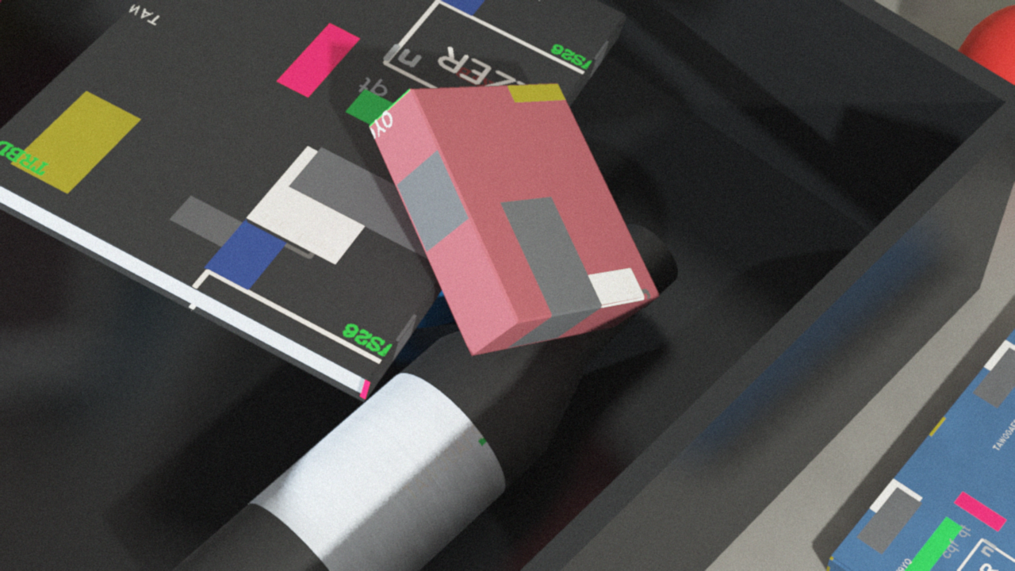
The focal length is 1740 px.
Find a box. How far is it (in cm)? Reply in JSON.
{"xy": [512, 213], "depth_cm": 61.3}
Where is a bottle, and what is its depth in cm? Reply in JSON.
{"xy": [418, 455], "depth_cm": 62.6}
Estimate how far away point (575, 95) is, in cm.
71.4
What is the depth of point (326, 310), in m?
0.600
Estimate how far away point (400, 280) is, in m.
0.617
